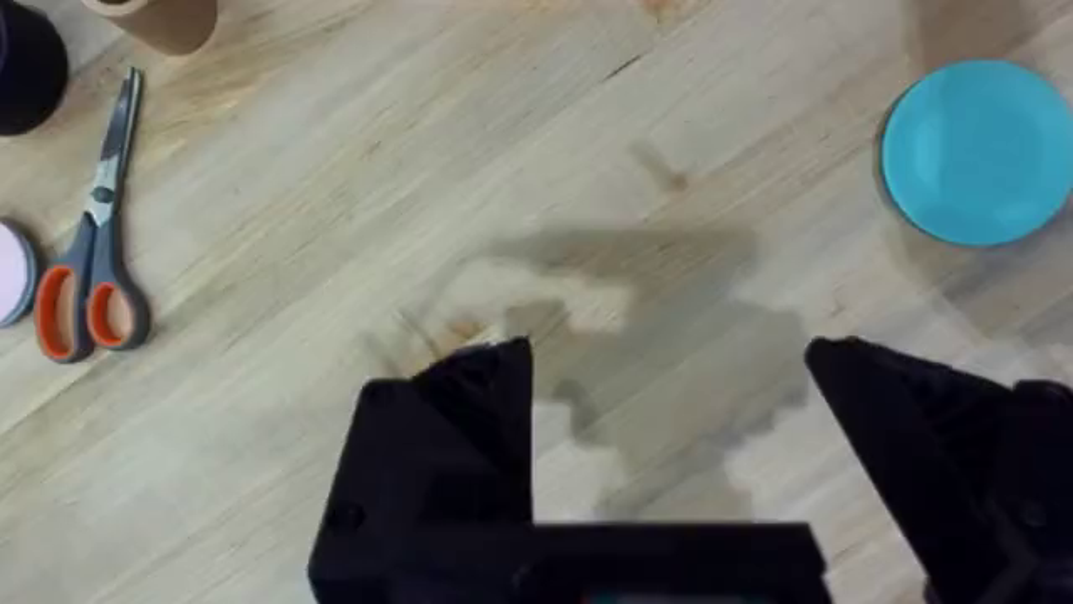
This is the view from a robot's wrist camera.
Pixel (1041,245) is 0 mm above the work surface.
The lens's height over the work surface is 407 mm.
